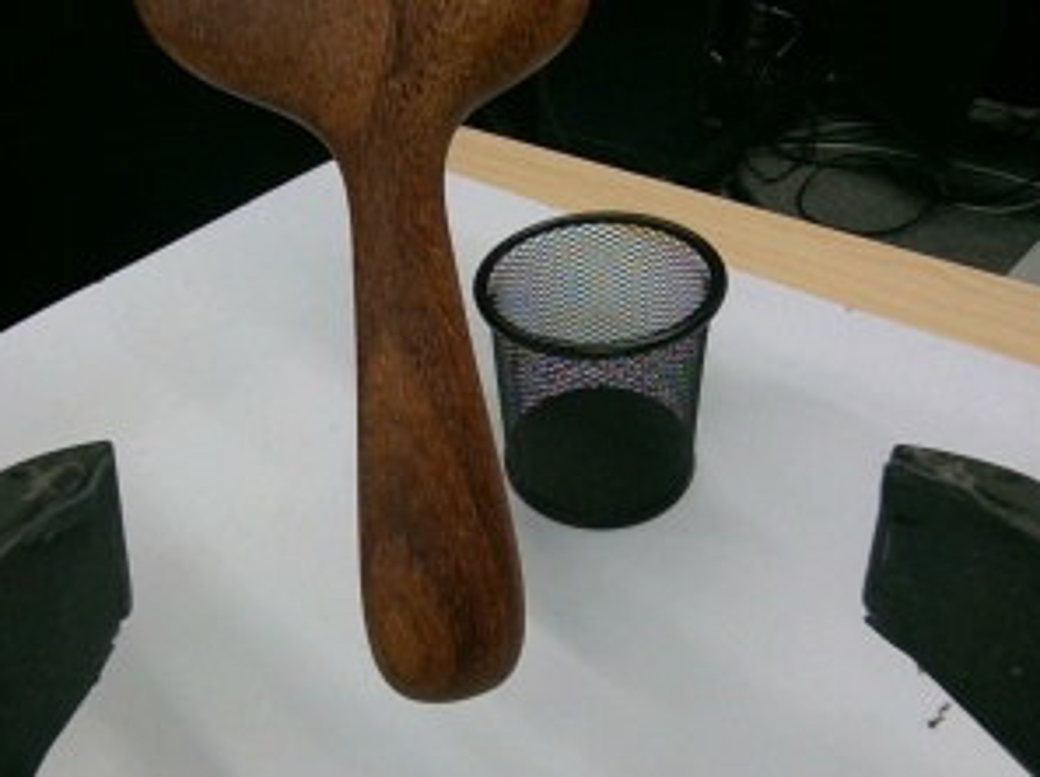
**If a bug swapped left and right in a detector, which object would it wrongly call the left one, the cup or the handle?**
The cup

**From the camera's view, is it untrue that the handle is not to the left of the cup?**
Yes

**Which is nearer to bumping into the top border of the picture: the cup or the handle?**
The cup

